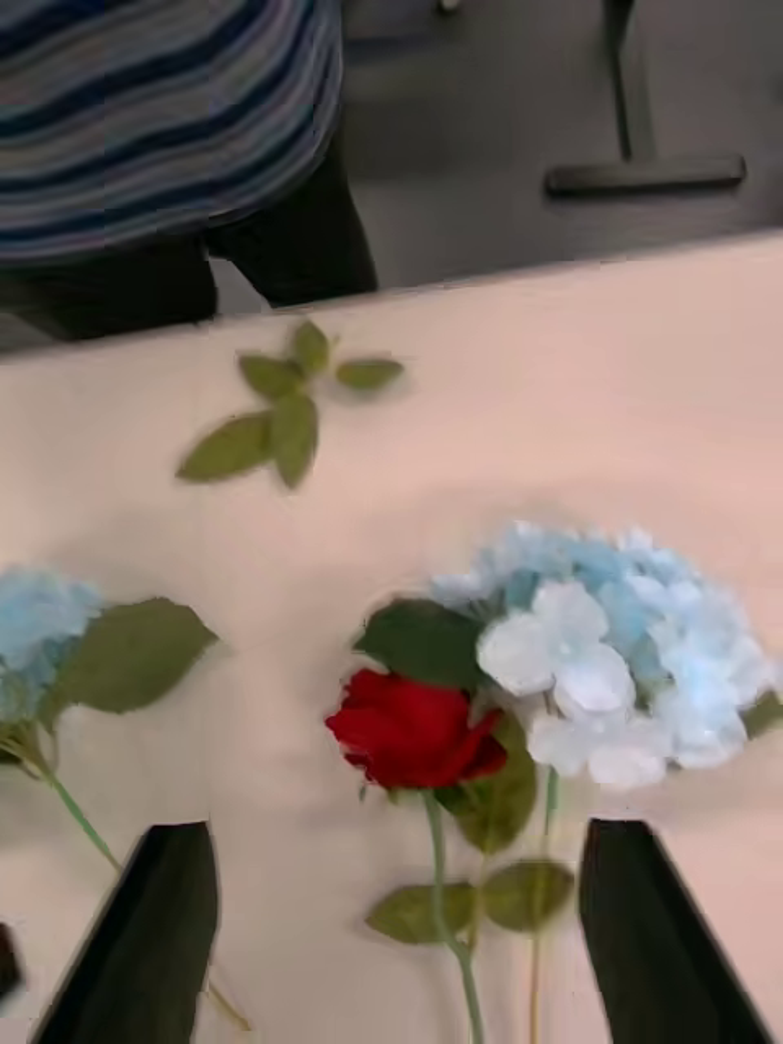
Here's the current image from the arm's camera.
Operator: In the real world, how long is the serrated leaf seen at column 232, row 447?
Robot: 65 mm
Operator: Guess the length of the red flower.
Robot: 88 mm
Operator: 100 mm wide hole, the red flower pass or not
Robot: yes
Operator: will need to grip the green leaf seen at column 529, row 893, how wide is it
Robot: 43 mm
